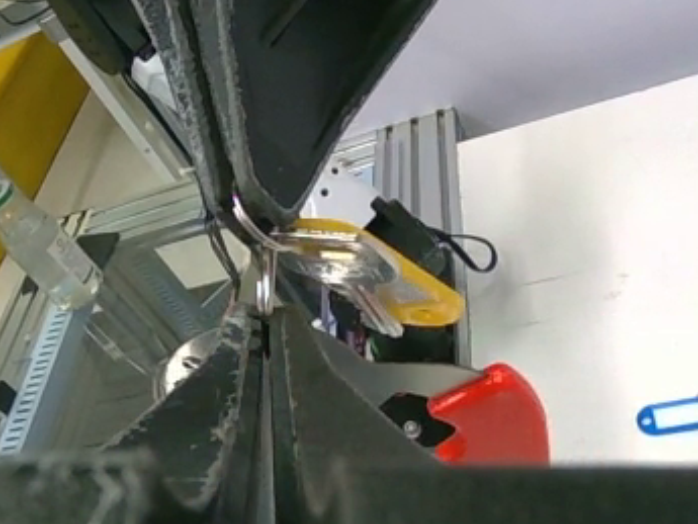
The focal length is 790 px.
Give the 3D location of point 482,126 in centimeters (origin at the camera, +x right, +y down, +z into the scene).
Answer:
(14.6, -15.1, 88.3)

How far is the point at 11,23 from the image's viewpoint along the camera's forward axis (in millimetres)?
759

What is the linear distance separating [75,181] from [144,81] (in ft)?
7.544

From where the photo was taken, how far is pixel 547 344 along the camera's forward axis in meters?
0.616

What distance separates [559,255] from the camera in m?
0.669

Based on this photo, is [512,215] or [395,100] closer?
[512,215]

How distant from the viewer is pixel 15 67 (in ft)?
8.807

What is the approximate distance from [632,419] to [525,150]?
30.7 cm

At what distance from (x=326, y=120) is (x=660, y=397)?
46.0cm

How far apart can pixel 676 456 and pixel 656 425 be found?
0.074 ft

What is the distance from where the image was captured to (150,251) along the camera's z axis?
973 millimetres

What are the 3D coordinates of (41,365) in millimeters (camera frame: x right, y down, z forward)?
(-339, 114, 845)

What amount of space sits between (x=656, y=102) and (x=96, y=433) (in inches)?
26.61

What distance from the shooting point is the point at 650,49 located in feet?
2.631

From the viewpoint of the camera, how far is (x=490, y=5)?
0.775 meters

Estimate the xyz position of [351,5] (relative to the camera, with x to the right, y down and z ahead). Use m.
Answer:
(0.000, -0.059, 0.180)

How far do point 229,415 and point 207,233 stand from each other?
854 millimetres

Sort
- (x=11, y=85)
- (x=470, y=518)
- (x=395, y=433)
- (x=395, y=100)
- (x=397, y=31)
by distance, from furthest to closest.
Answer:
(x=11, y=85) → (x=395, y=100) → (x=397, y=31) → (x=395, y=433) → (x=470, y=518)

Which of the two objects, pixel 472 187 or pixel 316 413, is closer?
pixel 316 413

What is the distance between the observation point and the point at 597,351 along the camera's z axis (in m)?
0.595

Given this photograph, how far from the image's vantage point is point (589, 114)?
76.7cm

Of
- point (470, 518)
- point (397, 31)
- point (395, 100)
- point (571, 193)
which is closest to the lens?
point (470, 518)

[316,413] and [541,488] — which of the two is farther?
[316,413]
